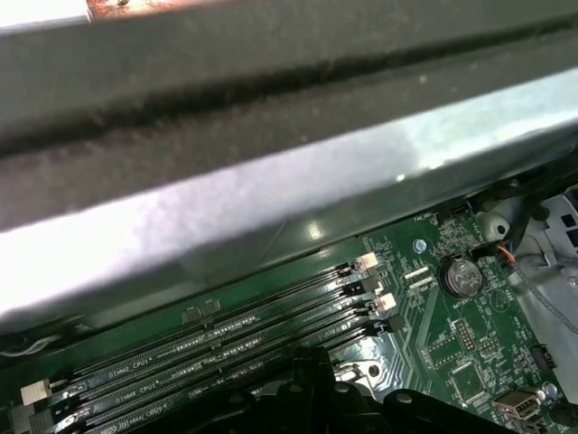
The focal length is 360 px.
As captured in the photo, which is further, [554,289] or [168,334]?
[554,289]

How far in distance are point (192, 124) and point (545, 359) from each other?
0.750 ft

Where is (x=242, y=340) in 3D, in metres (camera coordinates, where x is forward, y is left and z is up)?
(0.163, 0.021, -0.054)

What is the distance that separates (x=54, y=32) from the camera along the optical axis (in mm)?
24

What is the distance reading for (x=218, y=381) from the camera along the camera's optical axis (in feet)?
0.512

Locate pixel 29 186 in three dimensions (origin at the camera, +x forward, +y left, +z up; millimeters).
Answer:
(23, 17, 2)

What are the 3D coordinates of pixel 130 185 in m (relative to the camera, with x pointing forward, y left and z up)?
(0.025, 0.011, 0.003)

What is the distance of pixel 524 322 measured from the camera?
7.71 inches

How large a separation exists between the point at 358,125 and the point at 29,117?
24mm

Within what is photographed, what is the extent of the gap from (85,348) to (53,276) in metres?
0.153

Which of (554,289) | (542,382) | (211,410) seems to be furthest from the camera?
(554,289)

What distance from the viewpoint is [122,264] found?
0.081ft

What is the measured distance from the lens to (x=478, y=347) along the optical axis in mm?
186

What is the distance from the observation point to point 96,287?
2.4cm

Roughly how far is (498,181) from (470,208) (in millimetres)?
21

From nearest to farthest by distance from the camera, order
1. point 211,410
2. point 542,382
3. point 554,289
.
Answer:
point 211,410
point 542,382
point 554,289

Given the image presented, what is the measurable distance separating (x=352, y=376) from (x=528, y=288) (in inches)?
5.24

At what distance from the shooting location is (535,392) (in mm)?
174

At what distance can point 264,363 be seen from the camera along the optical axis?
0.162 meters

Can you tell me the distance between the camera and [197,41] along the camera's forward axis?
2.7 centimetres

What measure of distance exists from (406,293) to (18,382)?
178 millimetres

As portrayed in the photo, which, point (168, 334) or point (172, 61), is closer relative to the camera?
point (172, 61)

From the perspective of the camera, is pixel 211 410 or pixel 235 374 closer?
pixel 211 410
